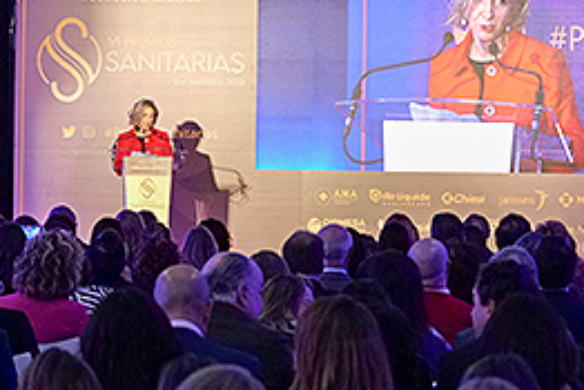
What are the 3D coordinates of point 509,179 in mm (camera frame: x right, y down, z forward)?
(2162, -156, 16507)

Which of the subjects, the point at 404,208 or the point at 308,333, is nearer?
the point at 308,333

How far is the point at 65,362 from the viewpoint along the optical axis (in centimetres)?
357

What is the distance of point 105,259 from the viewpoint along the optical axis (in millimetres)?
8066

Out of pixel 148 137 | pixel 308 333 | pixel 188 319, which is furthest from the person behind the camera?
pixel 148 137

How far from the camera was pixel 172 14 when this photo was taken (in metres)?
16.9

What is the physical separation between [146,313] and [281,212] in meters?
12.1

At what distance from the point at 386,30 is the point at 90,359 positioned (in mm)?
12279

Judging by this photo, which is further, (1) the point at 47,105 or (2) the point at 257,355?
(1) the point at 47,105

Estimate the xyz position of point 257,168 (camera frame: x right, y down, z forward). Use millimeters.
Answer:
(-353, -273, 16901)

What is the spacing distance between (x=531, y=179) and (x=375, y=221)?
1.61 m

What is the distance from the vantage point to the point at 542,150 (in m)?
16.6

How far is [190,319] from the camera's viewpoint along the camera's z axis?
5.75 m

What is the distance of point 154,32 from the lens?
16976 millimetres

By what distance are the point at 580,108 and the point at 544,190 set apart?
909 mm

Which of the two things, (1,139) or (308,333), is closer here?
(308,333)

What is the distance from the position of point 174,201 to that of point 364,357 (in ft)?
41.6

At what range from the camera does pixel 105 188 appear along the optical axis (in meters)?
17.0

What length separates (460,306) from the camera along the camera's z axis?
7292mm

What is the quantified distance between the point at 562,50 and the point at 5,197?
6.24 m

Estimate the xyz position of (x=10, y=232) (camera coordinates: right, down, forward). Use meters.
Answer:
(-1.49, 0.20, 8.74)

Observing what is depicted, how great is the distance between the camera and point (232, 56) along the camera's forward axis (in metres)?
16.9

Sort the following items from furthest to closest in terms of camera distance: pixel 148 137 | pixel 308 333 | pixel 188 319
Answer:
pixel 148 137 > pixel 188 319 > pixel 308 333
